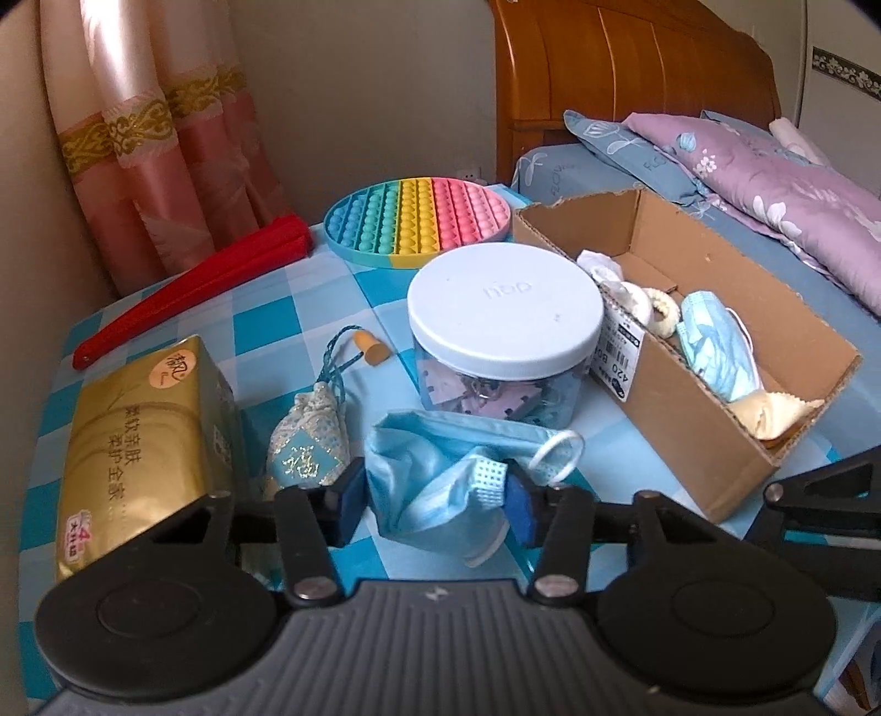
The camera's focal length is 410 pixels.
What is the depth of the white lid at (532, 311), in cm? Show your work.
Actual size ≈ 9.4 cm
Edges: (408, 311), (603, 311)
Size in the image = 603 - 408 = 195 px
Depth = focal length × actual size / size in the image = 410 × 9.4 / 195 = 19.8 cm
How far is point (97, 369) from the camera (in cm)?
28.4
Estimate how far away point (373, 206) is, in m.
0.43
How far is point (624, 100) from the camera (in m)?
0.96
